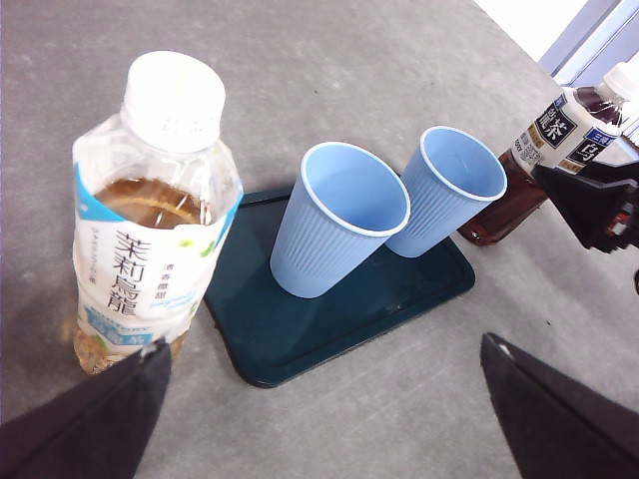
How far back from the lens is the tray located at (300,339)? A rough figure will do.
0.35 meters.
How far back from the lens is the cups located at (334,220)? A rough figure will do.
0.28 meters.
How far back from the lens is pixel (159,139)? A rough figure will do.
0.15 meters.
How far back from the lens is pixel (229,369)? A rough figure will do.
0.32 meters.
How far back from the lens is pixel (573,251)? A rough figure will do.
0.58 meters.
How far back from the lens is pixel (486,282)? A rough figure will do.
0.48 meters.
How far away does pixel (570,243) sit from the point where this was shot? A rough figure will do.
0.58 meters.
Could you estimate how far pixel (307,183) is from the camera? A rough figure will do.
0.29 meters.
